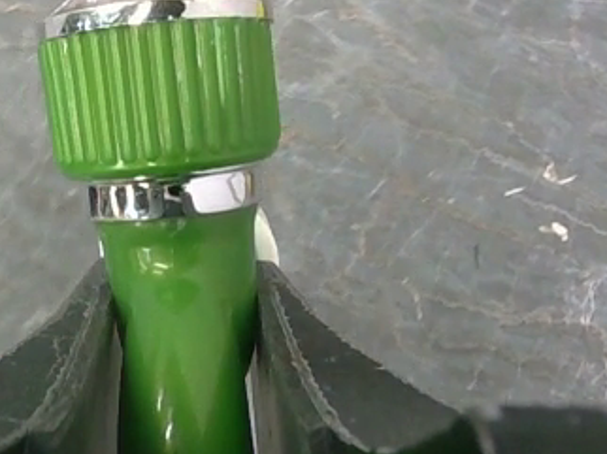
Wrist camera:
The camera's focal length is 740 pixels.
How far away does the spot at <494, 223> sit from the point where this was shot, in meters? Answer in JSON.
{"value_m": 0.315}
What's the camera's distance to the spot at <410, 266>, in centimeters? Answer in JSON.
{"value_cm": 31.0}
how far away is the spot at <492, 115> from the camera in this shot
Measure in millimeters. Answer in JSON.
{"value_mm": 331}
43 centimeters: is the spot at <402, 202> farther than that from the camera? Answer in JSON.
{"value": false}
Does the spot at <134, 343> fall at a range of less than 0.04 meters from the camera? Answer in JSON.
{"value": false}
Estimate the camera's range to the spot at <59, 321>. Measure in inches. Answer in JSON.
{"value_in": 4.2}
